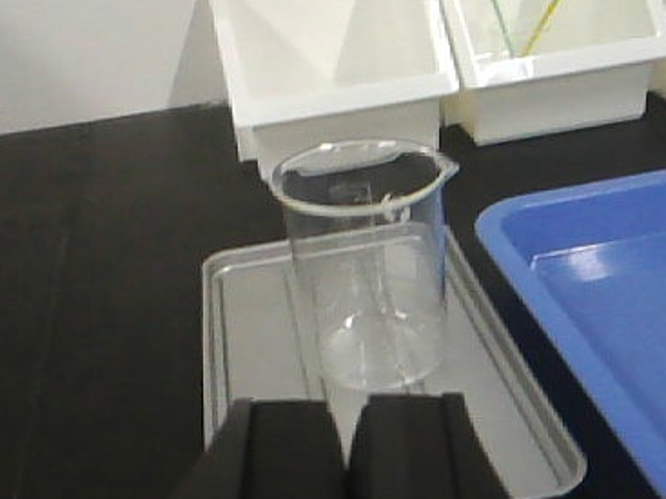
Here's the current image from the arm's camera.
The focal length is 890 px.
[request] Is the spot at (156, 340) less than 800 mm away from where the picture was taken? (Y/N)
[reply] Y
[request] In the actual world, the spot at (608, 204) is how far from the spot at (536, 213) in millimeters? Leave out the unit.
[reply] 42
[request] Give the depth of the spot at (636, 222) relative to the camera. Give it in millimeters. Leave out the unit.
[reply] 497
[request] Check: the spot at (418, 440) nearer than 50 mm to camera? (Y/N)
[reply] N
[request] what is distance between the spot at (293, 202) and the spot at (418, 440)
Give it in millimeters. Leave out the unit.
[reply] 257
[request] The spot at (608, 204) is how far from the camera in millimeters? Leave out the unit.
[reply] 493
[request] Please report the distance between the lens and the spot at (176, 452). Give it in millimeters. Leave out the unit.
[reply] 389
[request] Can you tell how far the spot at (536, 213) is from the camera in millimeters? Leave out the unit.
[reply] 488
